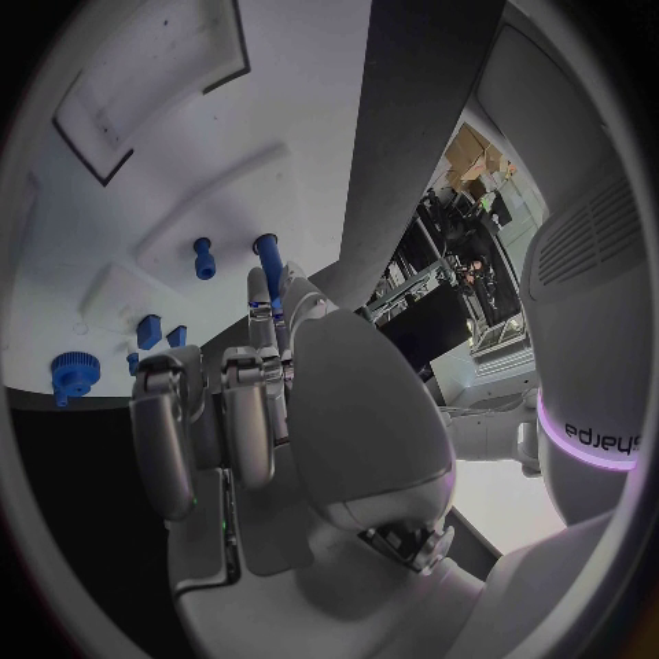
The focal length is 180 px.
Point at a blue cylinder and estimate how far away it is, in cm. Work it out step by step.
Position in the image: (205, 264)
Edges: (203, 237), (206, 279)
Span in the image = sqrt((206 - 203)**2 + (279 - 237)**2) = 42 px
Physical span ~ 2.3 cm
Distance = focal length * physical span / span in the image = 180 * 2.3 / 42 = 9.9 cm
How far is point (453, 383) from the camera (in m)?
2.759
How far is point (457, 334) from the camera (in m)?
1.057
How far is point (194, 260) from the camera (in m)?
0.110
